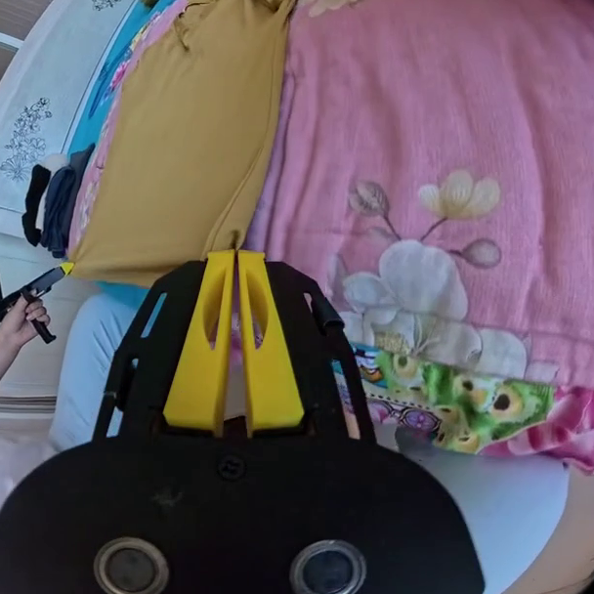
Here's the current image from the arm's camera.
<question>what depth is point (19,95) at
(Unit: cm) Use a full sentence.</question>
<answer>From the viewpoint of this photo, point (19,95) is 50.3 centimetres away.</answer>
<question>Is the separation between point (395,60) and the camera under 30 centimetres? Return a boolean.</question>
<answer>true</answer>
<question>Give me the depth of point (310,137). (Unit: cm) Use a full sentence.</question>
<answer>Measured from the camera, point (310,137) is 16.8 centimetres away.</answer>
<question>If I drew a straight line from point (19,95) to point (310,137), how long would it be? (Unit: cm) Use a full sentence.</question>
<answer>Taking depth into account, point (19,95) and point (310,137) are 135.7 centimetres apart.</answer>
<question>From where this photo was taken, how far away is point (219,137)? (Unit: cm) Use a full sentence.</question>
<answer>Point (219,137) is at a depth of 21.4 centimetres.</answer>
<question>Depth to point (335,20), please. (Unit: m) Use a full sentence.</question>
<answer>The distance between the lens and point (335,20) is 0.149 metres.</answer>
